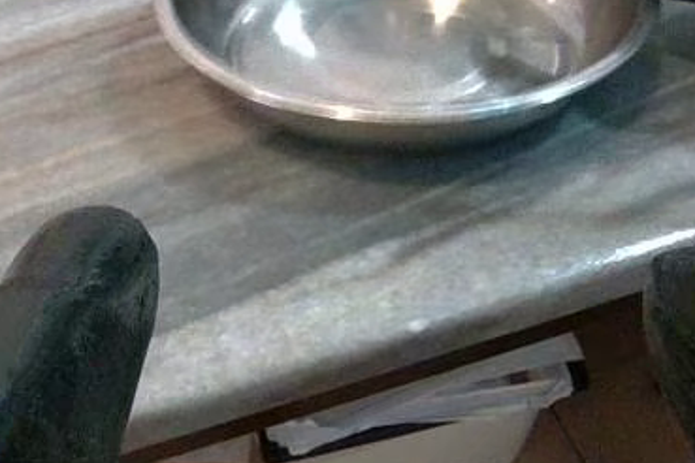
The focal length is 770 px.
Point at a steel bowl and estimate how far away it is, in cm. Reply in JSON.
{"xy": [396, 10], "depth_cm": 27.0}
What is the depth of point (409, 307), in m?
0.184
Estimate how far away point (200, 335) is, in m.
0.179
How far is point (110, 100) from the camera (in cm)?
24.3
